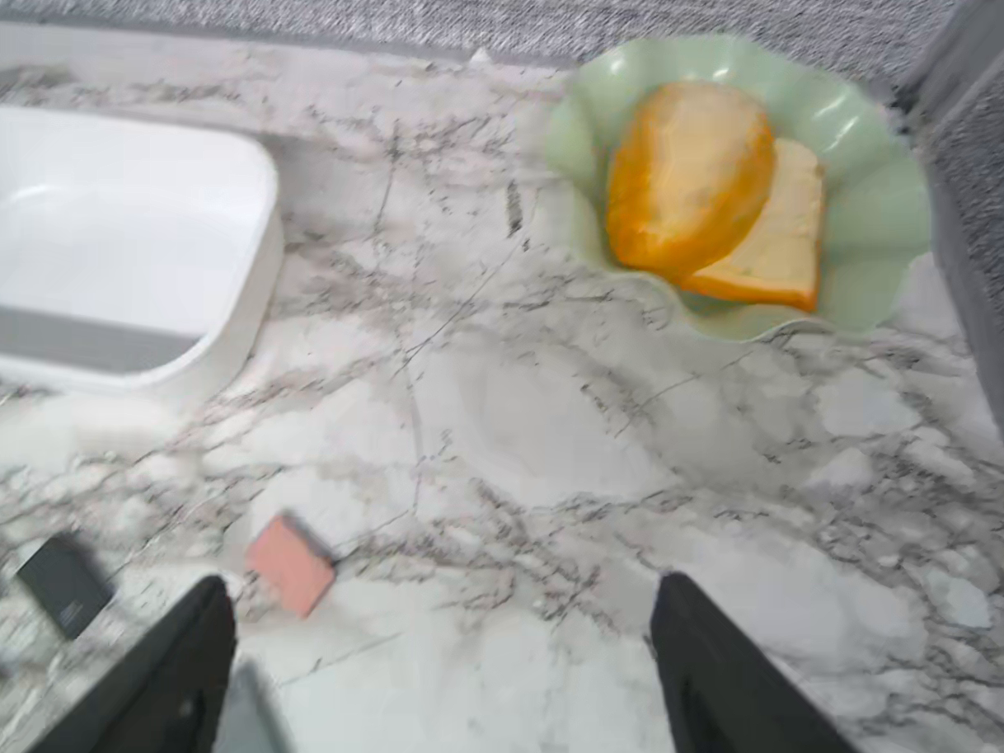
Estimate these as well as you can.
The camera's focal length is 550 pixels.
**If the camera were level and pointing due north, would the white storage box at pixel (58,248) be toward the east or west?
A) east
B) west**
B

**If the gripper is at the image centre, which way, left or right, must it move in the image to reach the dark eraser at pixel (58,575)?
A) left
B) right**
A

